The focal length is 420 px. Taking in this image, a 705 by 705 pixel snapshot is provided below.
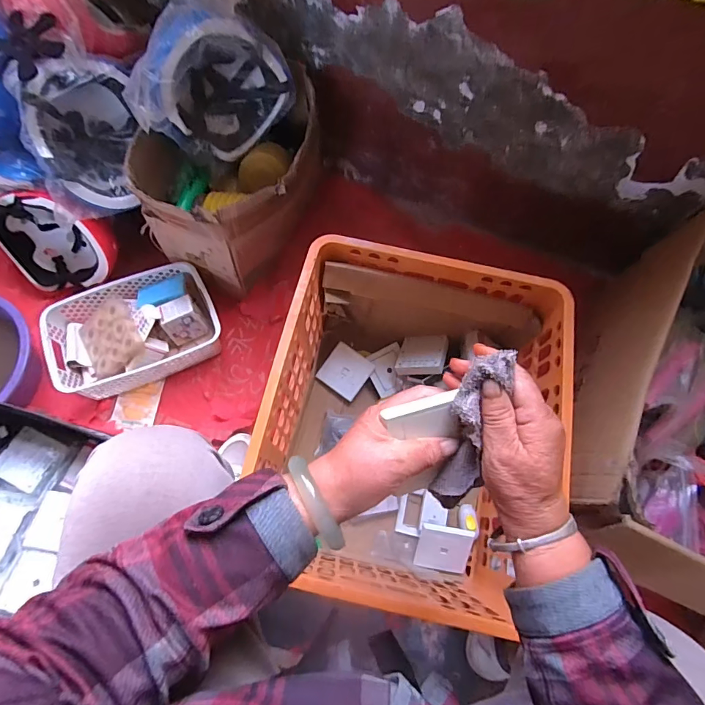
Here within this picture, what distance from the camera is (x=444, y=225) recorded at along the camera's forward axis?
3.287ft

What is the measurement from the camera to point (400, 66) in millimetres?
734

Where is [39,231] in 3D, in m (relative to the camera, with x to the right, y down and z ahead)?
(-0.644, -0.249, 0.865)

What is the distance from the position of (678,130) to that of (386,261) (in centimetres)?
51.0

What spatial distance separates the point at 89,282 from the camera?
860 millimetres

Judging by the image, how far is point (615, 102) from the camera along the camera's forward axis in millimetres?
665

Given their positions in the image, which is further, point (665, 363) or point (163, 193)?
point (163, 193)

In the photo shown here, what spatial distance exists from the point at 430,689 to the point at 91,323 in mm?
806

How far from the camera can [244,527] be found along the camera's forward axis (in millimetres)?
286

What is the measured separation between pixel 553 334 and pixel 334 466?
0.46m

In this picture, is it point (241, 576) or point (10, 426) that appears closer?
point (241, 576)

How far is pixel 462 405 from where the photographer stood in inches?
12.00

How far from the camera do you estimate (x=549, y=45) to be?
62.9 cm

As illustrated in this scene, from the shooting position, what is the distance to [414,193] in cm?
99.0

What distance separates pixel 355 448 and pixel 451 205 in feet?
2.67

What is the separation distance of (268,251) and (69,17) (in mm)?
452

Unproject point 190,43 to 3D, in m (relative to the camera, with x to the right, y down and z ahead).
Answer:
(-0.232, -0.443, 0.603)

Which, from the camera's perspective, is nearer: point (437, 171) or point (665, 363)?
point (665, 363)

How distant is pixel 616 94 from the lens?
0.65m

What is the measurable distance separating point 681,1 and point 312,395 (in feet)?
2.56

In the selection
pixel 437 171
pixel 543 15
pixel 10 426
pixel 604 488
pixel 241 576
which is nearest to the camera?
pixel 241 576

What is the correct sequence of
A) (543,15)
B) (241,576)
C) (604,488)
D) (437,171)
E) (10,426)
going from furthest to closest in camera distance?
1. (437,171)
2. (10,426)
3. (543,15)
4. (604,488)
5. (241,576)

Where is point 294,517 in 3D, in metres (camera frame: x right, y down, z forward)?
(-0.040, 0.113, 0.290)
